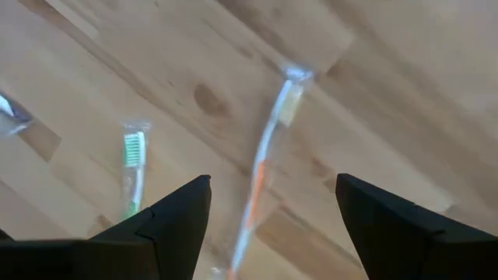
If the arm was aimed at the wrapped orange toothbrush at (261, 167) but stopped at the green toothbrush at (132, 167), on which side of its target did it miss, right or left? left
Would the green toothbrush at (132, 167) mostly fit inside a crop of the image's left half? yes
